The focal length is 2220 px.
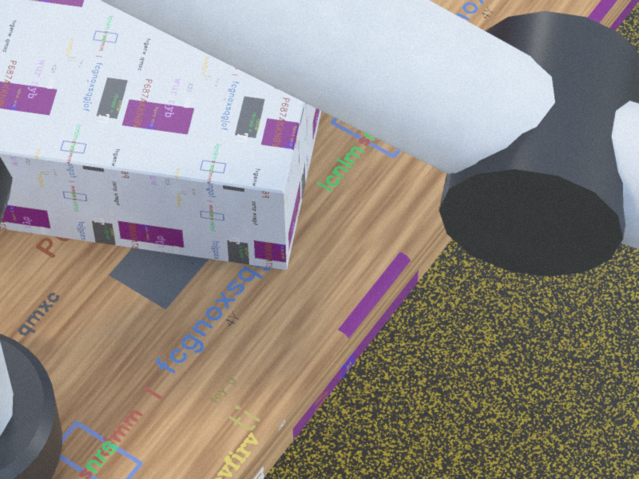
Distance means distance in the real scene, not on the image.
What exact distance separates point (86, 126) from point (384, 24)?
0.936 ft

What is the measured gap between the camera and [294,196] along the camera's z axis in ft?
3.019

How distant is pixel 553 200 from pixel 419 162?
0.290 meters

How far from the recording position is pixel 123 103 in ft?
2.977

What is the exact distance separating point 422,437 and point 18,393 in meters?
0.894

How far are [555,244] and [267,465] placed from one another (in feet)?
0.820

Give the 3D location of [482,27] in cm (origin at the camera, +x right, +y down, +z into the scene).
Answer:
(7.4, -9.6, 100.2)

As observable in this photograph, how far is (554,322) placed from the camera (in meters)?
1.784

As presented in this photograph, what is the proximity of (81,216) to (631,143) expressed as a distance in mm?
313

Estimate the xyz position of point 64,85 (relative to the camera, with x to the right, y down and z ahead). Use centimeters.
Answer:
(-10.5, -6.4, 91.3)

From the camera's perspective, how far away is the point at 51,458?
86.6 centimetres

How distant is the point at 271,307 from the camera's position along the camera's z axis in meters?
0.921

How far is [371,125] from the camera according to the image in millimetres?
660

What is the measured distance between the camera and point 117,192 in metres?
0.904

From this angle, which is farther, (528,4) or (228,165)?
(528,4)

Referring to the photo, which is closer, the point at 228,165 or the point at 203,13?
the point at 203,13

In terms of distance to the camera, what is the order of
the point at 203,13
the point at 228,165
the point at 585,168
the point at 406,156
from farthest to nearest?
1. the point at 406,156
2. the point at 228,165
3. the point at 585,168
4. the point at 203,13

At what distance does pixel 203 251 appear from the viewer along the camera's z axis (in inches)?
36.60

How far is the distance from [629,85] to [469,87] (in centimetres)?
6.6

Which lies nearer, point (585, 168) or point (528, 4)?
point (585, 168)

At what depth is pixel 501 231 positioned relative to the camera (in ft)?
2.275

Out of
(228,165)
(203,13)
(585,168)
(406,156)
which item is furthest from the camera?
(406,156)

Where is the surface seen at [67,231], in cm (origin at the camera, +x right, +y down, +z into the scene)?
(-10.6, -0.3, 93.6)
